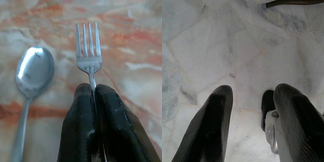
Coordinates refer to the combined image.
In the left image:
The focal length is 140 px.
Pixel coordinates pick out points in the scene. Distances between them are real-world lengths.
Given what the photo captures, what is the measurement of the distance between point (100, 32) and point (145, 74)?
8.9cm

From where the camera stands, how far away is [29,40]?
7.37 inches

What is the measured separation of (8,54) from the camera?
0.554 feet

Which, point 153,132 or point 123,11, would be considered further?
point 123,11

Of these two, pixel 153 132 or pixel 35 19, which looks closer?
pixel 153 132

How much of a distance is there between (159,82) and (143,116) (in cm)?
4.4

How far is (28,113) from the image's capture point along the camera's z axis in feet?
0.385

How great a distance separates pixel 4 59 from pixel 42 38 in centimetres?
5.6

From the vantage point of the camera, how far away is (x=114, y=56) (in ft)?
0.521

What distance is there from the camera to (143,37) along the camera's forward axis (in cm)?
18.4

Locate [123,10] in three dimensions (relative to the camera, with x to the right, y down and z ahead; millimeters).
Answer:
(74, -124, 237)

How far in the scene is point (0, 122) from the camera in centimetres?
11.4

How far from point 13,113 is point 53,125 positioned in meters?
0.038

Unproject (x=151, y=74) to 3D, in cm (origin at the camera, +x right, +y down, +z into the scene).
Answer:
(7.3, -0.7, 14.3)

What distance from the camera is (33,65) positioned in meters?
0.136

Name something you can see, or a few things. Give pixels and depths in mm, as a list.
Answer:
- spoon [33,73]: 133 mm
- slim silver metal fork [89,62]: 133 mm

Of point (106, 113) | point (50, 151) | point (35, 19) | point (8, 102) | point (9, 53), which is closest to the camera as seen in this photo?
point (106, 113)

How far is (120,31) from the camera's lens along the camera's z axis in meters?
0.195
